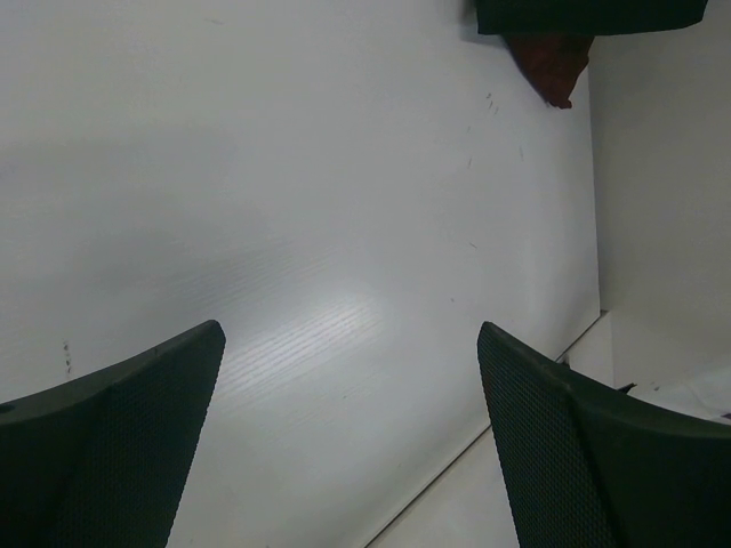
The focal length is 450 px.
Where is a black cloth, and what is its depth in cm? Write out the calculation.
Pixel: (592, 17)
Edge pixels: (478, 17), (701, 17)
Apparent size = 701 − 478 = 223 px
Actual size ≈ 22.1 cm
Depth = focal length × actual size / apparent size = 450 × 22.1 / 223 = 44.6 cm
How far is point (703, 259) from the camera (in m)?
0.707
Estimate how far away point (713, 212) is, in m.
0.675
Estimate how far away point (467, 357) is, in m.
0.544
